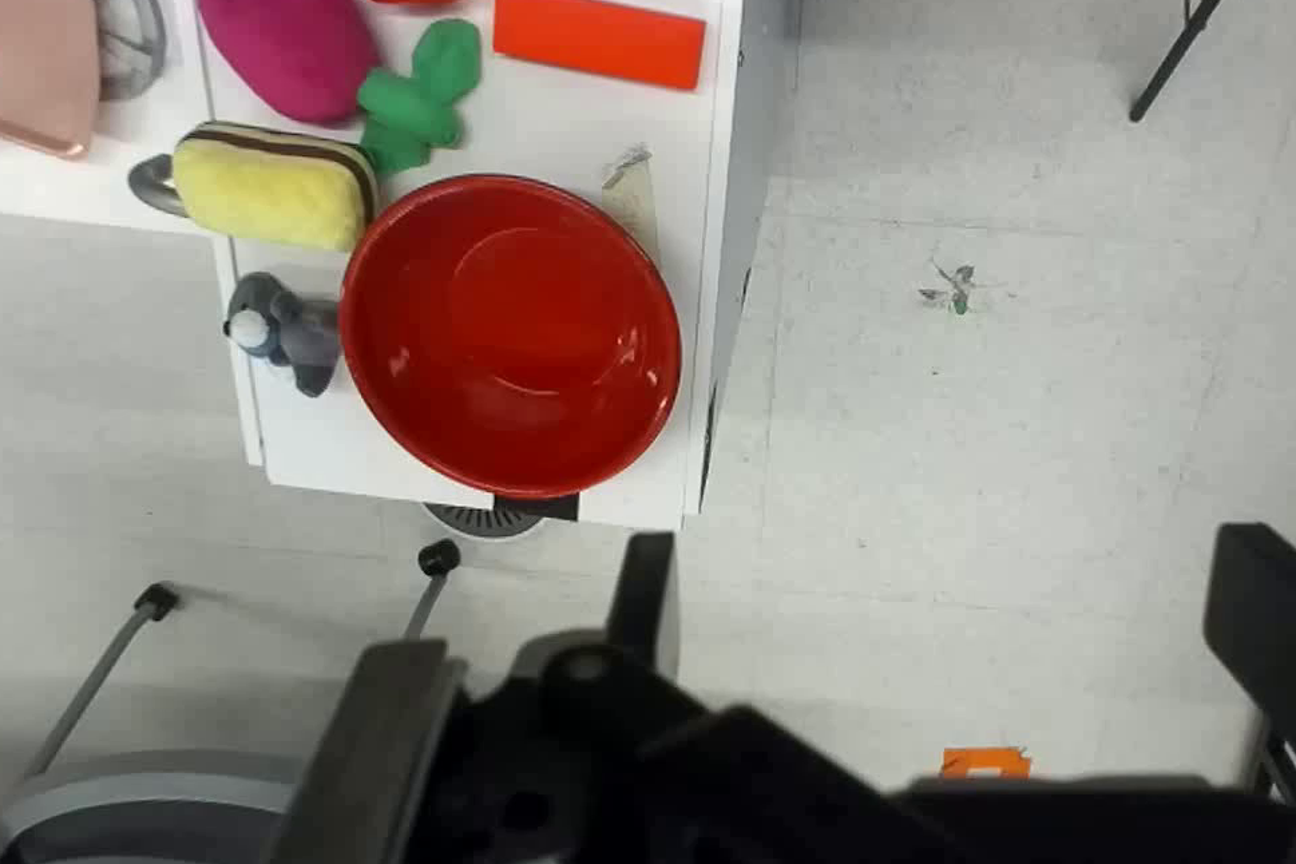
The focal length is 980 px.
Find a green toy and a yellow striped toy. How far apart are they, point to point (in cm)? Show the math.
Green toy: pixel (412, 109), depth ≈ 43.5 cm
Yellow striped toy: pixel (272, 189), depth ≈ 42.8 cm
Gap across the image ≈ 7.0 cm
Depth gap = 43.5 - 42.8 = 0.7 cm
Straight-line distance = √(gap across the image² + depth gap²) = √(7.0² + 0.7²) = 7.0 cm
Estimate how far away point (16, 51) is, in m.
0.808
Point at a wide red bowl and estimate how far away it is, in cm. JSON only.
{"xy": [512, 336], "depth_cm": 50.3}
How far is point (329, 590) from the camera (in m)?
1.645
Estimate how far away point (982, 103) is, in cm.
120.1
